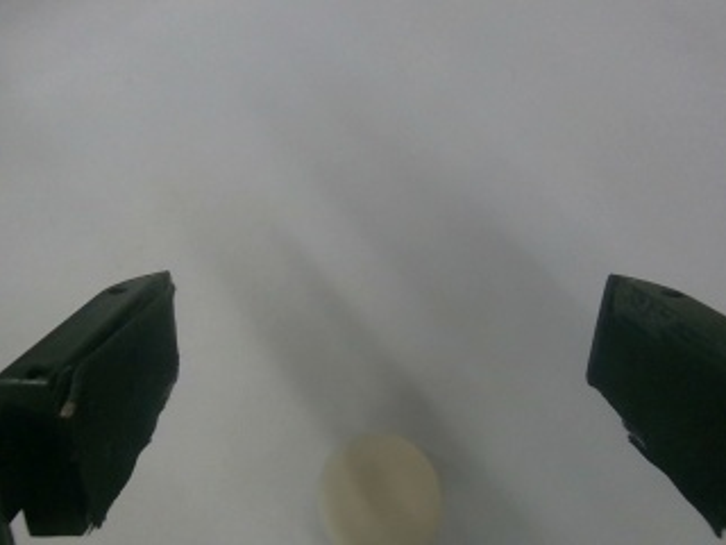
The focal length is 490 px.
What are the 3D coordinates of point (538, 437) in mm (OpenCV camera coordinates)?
(65, 62, 188)

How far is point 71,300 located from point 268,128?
11.4 cm

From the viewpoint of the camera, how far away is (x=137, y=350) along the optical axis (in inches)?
2.56

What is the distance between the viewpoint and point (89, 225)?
0.683ft

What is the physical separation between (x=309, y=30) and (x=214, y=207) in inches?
4.12

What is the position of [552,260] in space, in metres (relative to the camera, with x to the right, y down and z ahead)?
(0.079, -0.005, 0.210)

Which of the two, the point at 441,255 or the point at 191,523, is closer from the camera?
the point at 191,523

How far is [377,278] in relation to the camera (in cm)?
20.6

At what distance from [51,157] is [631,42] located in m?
0.28

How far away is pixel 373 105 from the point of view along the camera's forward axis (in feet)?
0.76

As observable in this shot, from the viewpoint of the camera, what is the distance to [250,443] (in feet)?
0.60

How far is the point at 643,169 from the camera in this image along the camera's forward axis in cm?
22.5

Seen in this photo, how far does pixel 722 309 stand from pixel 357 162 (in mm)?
161

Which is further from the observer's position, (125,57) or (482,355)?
(125,57)

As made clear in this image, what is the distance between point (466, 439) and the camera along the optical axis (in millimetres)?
187

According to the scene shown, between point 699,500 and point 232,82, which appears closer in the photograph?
point 699,500

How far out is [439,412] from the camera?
190mm

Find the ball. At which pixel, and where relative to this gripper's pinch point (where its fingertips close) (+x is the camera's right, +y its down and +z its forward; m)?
(380, 491), offset (0.003, 0.059, 0.034)
